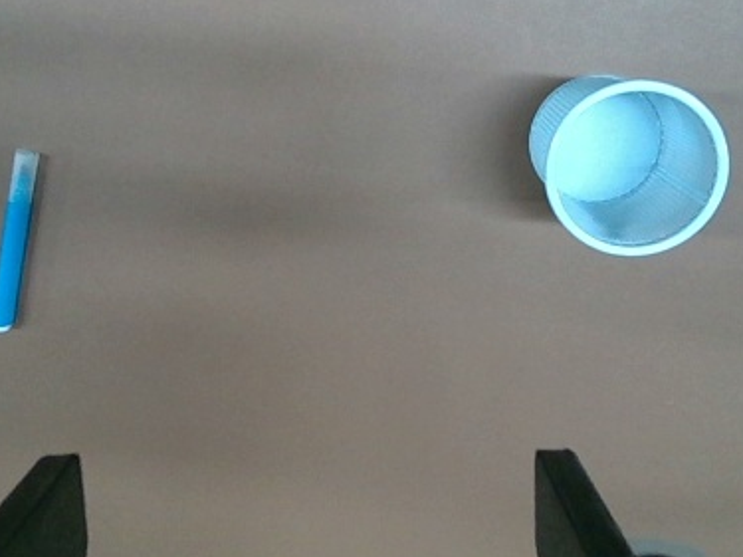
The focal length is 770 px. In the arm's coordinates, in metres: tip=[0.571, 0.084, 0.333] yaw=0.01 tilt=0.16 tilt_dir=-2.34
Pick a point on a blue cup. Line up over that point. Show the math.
Blue cup: at (631, 161)
Going straight down, the gripper lands at: (398, 158)
Gap right in the image ≈ 0.144 m
Gap up in the image ≈ 0.001 m
Image right, in the arm's axes = (cos(yaw), sin(yaw)) = (cos(0.01), sin(0.01)) = (1.000, 0.010)
Image up, in the arm's axes = (-sin(yaw), cos(yaw)) = (-0.010, 1.000)
Move = gap right · image right + gap up · image up = 0.144 · (1.000, 0.010) + 0.001 · (-0.010, 1.000) = (0.144, 0.002) m
New position = tip + move = (0.571, 0.084) + (0.144, 0.002) = (0.715, 0.086) m
Distance to move = √(0.144² + 0.002²) = 0.144 m
Lined up before moving (within 0.02 m)? 0.144 ≥ 0.02, so no
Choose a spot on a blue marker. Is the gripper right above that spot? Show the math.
Blue marker: at (10, 262)
Going straight down, the gripper lands at: (398, 158)
Gap right in the image ≈ -0.264 m
Gap up in the image ≈ -0.072 m
Image right, in the arm's axes = (cos(yaw), sin(yaw)) = (cos(0.01), sin(0.01)) = (1.000, 0.010)
Image up, in the arm's axes = (-sin(yaw), cos(yaw)) = (-0.010, 1.000)
Move = gap right · image right + gap up · image up = -0.264 · (1.000, 0.010) + (-0.072) · (-0.010, 1.000) = (-0.263, -0.075) m
New position = tip + move = (0.571, 0.084) + (-0.263, -0.075) = (0.308, 0.009) m
Distance to move = √((-0.263)² + (-0.075)²) = 0.273 m
Lined up (within 0.02 m)? 0.273 ≥ 0.02, so no
